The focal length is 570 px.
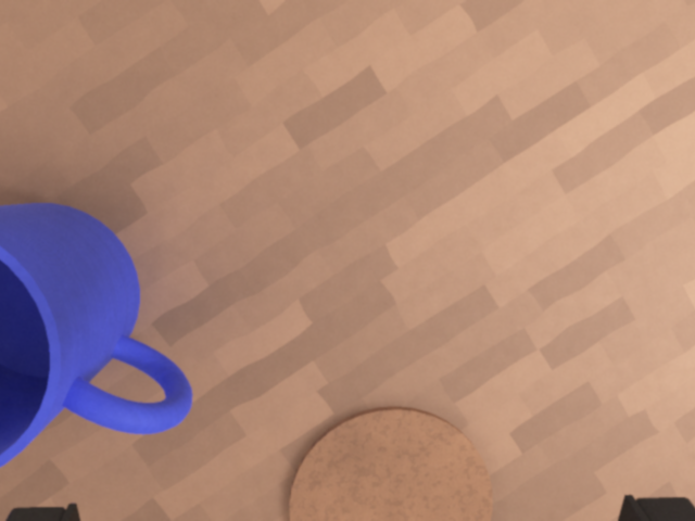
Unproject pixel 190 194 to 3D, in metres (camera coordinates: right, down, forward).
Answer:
(-0.068, -0.028, 0.243)

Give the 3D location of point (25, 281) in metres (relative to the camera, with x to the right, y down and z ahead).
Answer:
(-0.089, 0.006, 0.154)

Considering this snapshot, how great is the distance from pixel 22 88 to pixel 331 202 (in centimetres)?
13.7

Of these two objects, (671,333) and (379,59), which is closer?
(379,59)

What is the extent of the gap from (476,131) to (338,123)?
0.060 meters

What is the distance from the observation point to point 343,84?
24.5 cm

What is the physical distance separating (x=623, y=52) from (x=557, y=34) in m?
0.031

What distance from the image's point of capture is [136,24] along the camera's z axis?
23.2cm

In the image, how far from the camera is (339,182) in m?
0.250

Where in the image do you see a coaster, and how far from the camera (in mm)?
[391,471], 266 mm

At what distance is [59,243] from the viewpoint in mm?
185

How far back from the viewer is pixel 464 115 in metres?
0.252

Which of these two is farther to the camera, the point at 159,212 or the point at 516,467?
the point at 516,467

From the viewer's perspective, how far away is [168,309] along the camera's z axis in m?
0.249

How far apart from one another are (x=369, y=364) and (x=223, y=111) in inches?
5.08

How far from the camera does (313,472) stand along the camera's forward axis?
262 millimetres

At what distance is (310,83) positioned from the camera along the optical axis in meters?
0.243
